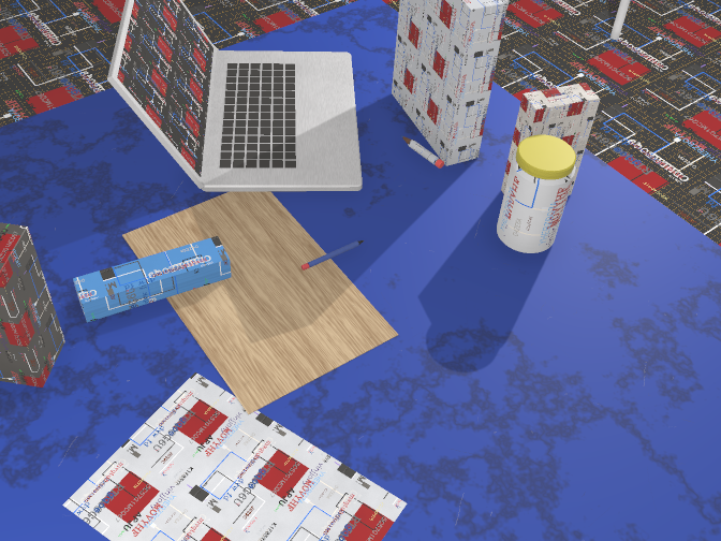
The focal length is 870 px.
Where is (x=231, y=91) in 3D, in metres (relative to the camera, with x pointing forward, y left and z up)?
(1.390, 0.207, 0.286)

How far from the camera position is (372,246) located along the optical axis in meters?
1.191

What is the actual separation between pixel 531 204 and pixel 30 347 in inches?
24.89

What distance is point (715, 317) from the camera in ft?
3.721

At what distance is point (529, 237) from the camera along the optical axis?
116.7 centimetres

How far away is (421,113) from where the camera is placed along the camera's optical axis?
1344 millimetres

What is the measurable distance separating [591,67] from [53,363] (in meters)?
2.126

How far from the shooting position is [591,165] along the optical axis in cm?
133.0

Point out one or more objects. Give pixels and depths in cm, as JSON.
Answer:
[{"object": "box", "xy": [2, 301], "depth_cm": 89.8}, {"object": "laptop", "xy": [237, 105], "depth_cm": 136.7}, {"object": "pen", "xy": [330, 254], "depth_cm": 116.5}]

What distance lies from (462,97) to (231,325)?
45.9cm

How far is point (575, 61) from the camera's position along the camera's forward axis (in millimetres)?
2715

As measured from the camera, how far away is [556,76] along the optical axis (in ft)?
8.709

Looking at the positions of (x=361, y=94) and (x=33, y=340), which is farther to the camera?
(x=361, y=94)

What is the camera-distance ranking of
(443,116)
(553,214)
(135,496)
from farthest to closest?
(443,116)
(553,214)
(135,496)

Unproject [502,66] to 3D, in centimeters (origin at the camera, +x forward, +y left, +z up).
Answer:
(267.9, -44.0, 63.2)

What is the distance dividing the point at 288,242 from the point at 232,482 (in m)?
0.367

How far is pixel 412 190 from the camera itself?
1.272 metres

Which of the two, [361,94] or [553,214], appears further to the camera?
[361,94]
